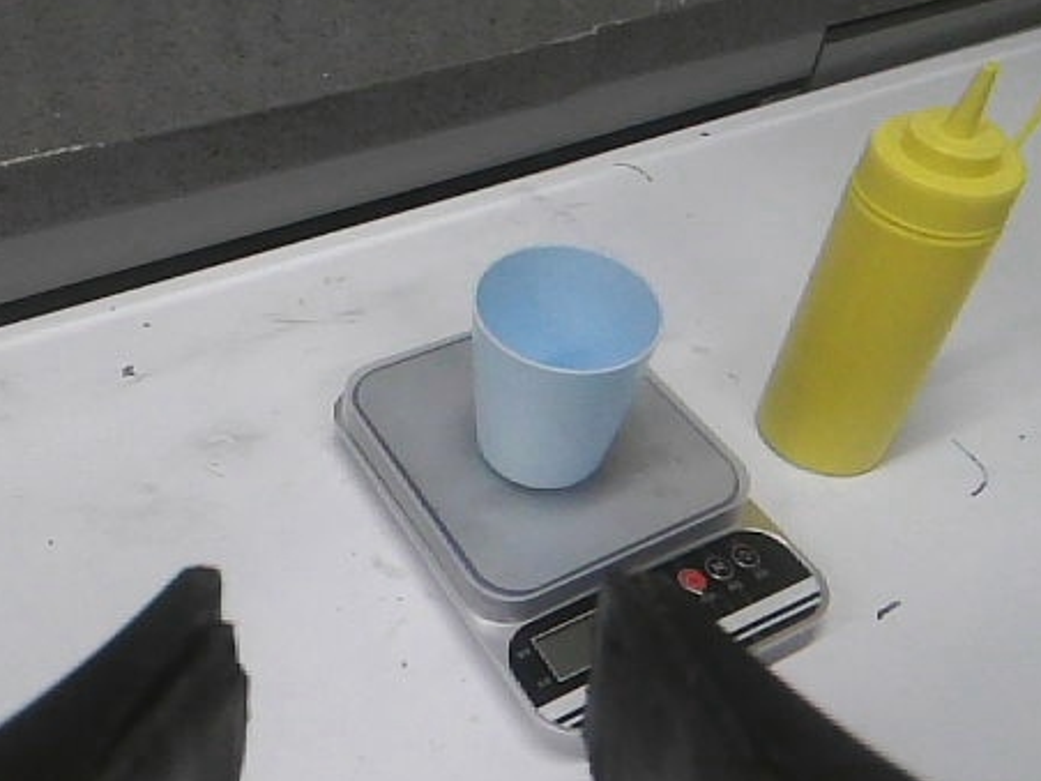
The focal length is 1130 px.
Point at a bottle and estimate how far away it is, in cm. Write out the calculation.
Pixel: (938, 178)
Endpoints: (855, 170), (992, 241)
Span in pixels = √((992 - 855)² + (241 - 170)²) = 154 px
Real span ≈ 5.9 cm
Distance from the camera = focal length × real span / span in pixels = 1130 × 5.9 / 154 = 43.3 cm
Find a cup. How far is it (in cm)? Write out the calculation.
Pixel: (570, 321)
Endpoints: (566, 247), (566, 484)
Span in pixels = 484 - 247 = 237 px
Real span ≈ 9.8 cm
Distance from the camera = focal length × real span / span in pixels = 1130 × 9.8 / 237 = 46.7 cm
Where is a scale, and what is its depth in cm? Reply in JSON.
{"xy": [517, 556], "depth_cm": 45.4}
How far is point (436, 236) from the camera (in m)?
0.658
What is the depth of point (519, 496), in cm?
47.5
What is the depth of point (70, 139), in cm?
54.1
